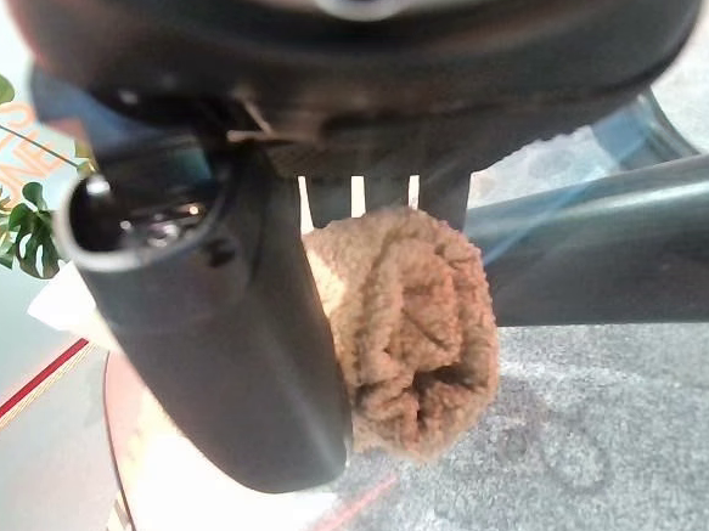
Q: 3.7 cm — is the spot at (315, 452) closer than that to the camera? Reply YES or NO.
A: NO.
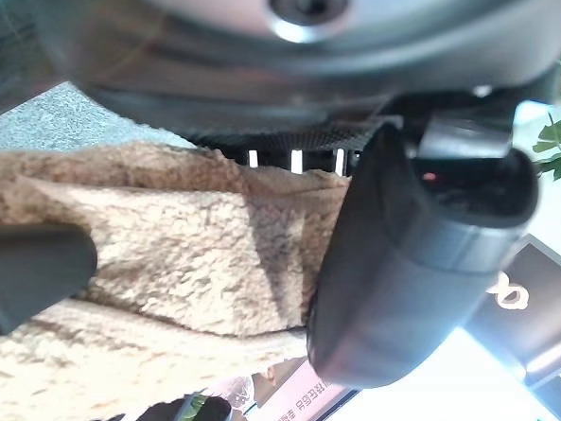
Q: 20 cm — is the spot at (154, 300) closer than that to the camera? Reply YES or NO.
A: YES.
